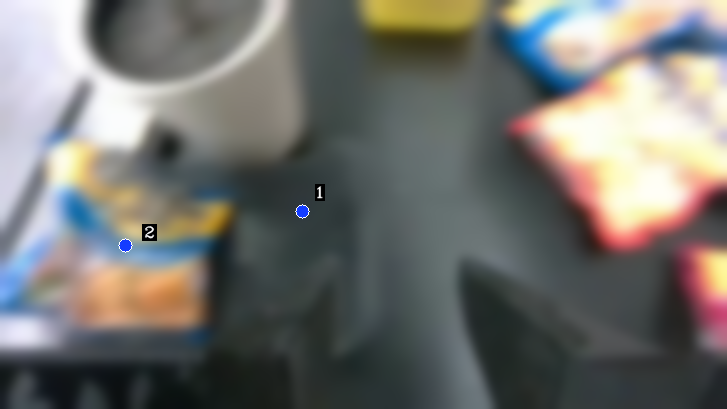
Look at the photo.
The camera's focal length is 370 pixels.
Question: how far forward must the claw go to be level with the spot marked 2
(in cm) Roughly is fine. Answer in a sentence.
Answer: In the gripper's forward direction, the gap from the tips to the spot marked 2 measures 11 centimeters.

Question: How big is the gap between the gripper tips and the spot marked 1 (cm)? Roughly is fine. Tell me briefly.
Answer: Distance from the fingertips to the spot marked 1: 22 centimeters.

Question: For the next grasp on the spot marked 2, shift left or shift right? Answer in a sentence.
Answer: Relative to the gripper, the spot marked 2 is on the left.

